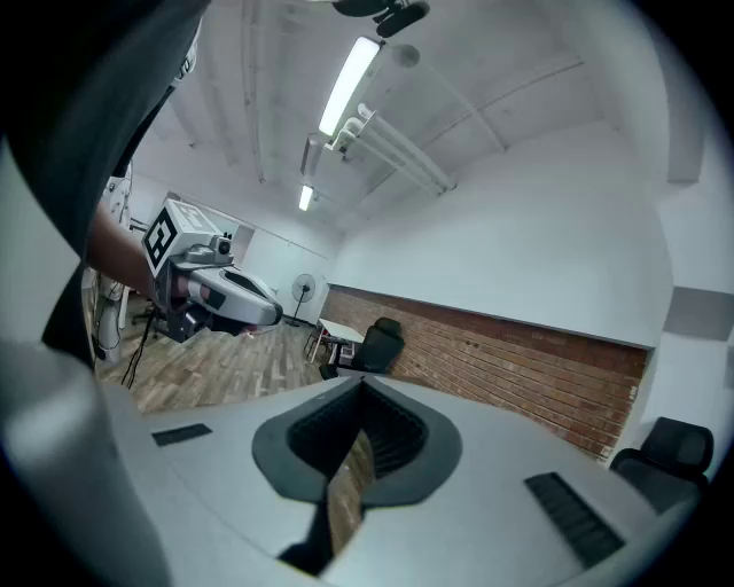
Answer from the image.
* **pixel (515, 306) depth value:** 0.85 m
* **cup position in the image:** not in this picture
* **measured depth of the brick wall at (505, 368):** 0.87 m
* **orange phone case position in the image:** not found
